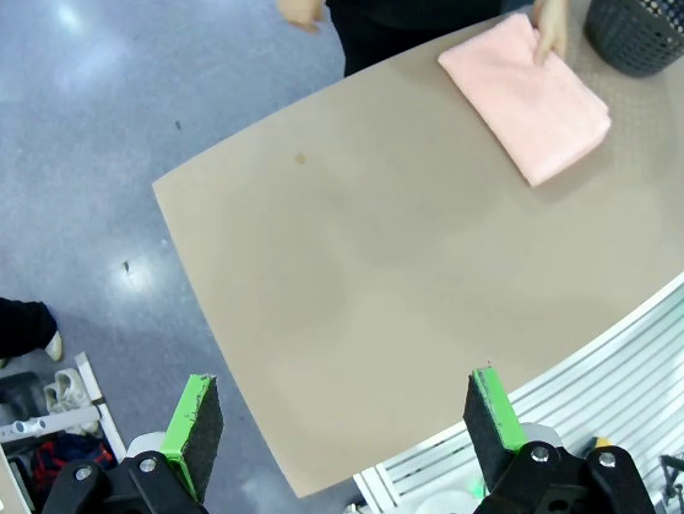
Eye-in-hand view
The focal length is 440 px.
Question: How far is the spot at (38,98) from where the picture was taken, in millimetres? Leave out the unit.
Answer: 1860

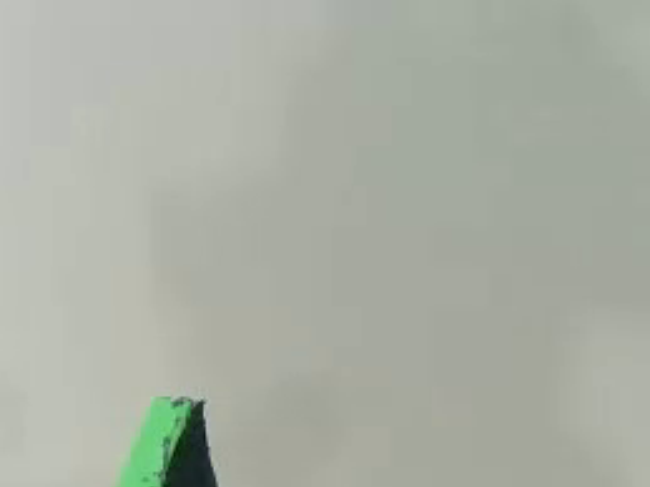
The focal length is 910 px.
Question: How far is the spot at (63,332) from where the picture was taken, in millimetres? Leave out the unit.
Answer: 285

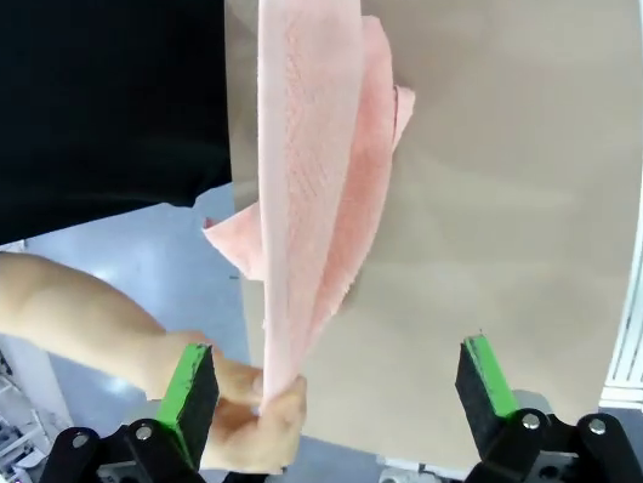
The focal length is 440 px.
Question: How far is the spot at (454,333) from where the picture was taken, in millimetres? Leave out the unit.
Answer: 606

